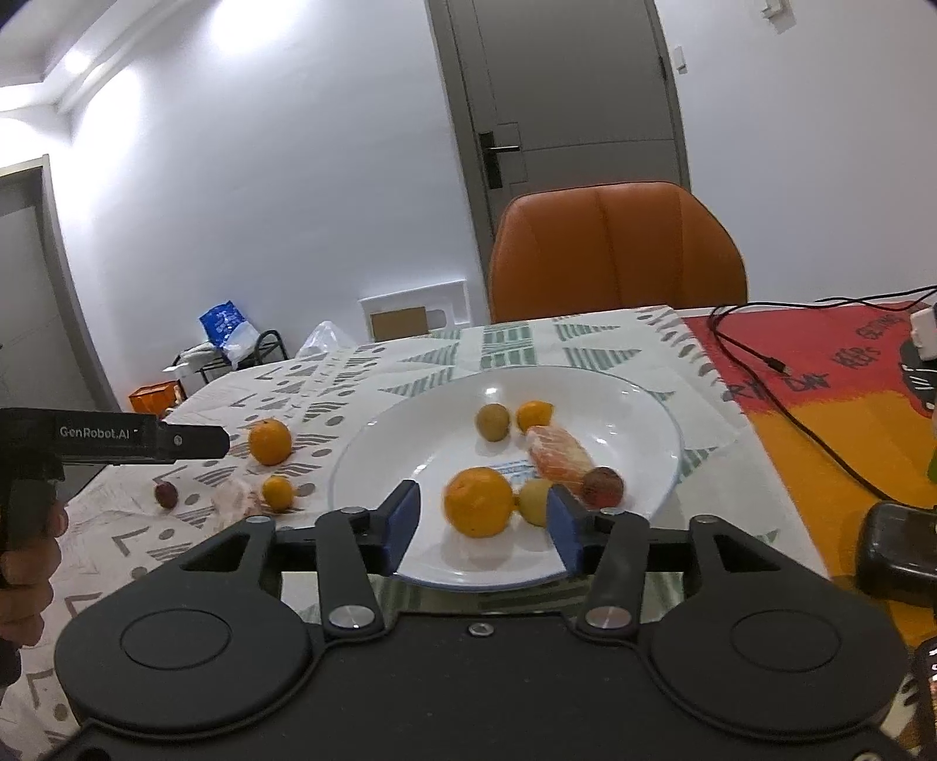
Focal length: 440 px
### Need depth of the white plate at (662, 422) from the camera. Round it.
Depth: 24 cm.

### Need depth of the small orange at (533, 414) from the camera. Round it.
Depth: 31 cm.

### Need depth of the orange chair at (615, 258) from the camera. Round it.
Depth: 77 cm.

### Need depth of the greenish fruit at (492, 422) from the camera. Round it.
Depth: 31 cm.

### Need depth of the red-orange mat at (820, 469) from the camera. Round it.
Depth: 22 cm.

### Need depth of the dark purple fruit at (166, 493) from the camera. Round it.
Depth: 31 cm.

